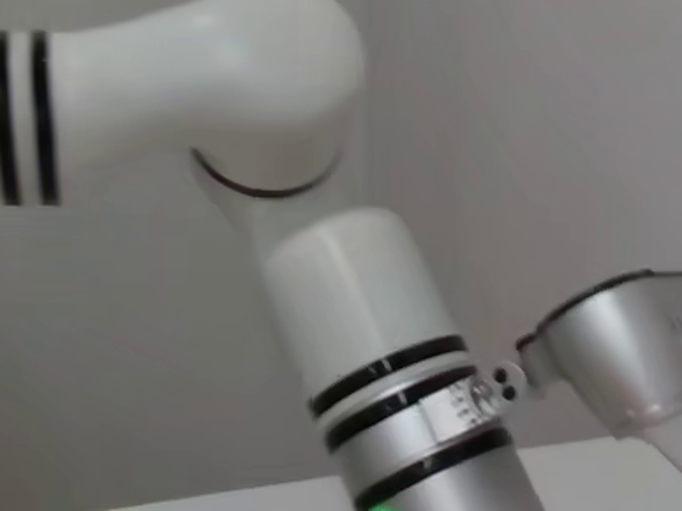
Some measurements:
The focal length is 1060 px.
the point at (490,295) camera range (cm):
114.1
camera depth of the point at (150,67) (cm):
39.6
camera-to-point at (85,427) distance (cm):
148.6
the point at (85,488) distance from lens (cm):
152.4
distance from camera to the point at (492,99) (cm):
106.5
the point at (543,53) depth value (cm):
94.8
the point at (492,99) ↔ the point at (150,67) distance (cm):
71.0
